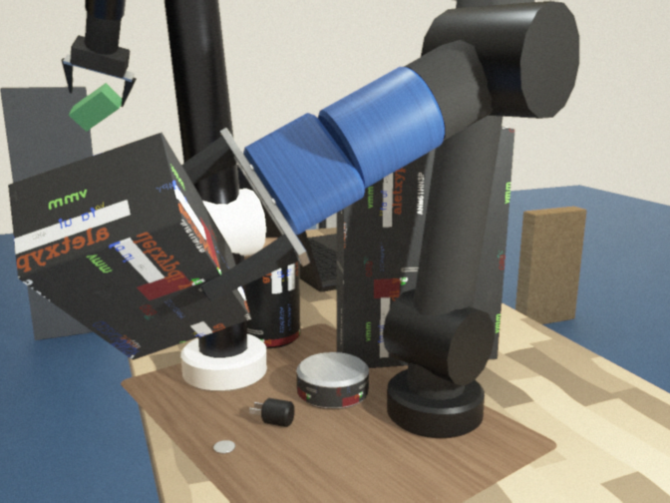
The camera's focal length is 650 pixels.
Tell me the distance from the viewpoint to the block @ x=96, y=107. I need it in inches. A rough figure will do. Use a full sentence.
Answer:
Along the camera's viewing axis, the block @ x=96, y=107 is 45 inches out.
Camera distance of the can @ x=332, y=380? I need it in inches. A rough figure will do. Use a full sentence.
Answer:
From the lens, the can @ x=332, y=380 is about 29 inches away.
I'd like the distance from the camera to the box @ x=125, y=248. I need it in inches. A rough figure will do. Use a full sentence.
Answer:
Relative to the camera, the box @ x=125, y=248 sits at a depth of 15 inches.
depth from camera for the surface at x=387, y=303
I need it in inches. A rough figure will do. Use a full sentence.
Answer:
The surface at x=387, y=303 has a depth from the camera of 32 inches.
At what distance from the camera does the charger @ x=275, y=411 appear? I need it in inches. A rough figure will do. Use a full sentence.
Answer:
The camera depth at the charger @ x=275, y=411 is 27 inches.
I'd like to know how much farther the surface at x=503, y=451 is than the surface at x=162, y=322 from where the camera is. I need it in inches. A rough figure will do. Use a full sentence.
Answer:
With the surface at x=162, y=322 set to zero depth, the surface at x=503, y=451 sits at 7 inches.
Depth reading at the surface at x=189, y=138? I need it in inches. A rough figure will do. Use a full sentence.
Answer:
The depth of the surface at x=189, y=138 is 29 inches.
